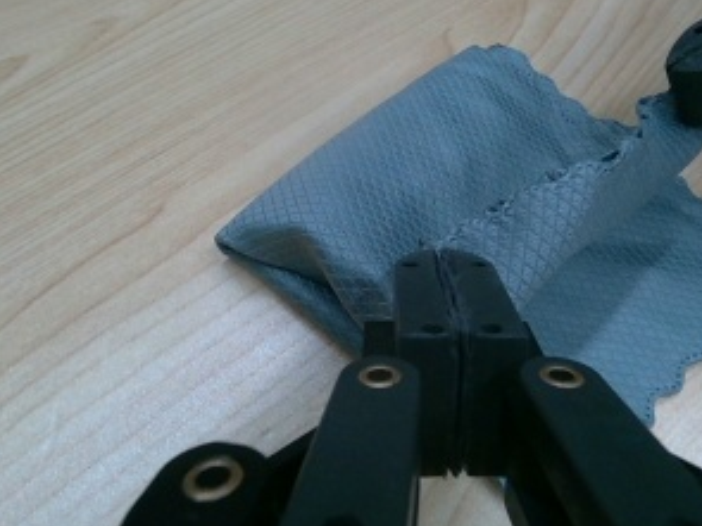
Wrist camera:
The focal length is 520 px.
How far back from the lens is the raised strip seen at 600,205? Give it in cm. 11.4 cm.
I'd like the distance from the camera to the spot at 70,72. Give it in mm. 198 mm.
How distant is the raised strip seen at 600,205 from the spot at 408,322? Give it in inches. 2.5 in.
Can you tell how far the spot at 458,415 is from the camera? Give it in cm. 7.9 cm.
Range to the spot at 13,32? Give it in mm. 210 mm.
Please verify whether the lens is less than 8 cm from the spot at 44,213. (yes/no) No.
